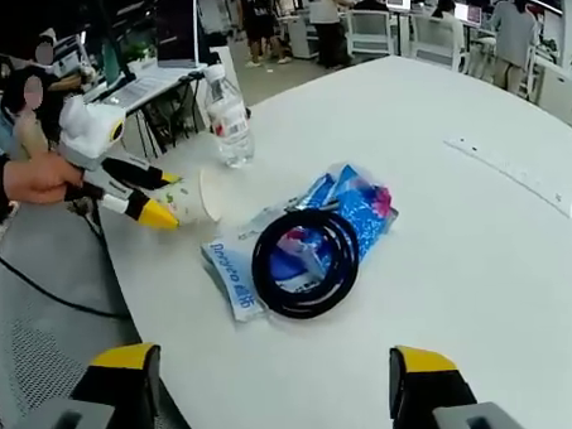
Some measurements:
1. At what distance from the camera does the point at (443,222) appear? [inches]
12.0 in
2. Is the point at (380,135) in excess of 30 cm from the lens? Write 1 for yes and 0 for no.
1
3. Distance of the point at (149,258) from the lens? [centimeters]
33.7 cm
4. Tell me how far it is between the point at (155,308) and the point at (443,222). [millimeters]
377 mm
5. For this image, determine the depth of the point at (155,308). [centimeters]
27.8 cm
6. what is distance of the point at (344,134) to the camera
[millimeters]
483 mm
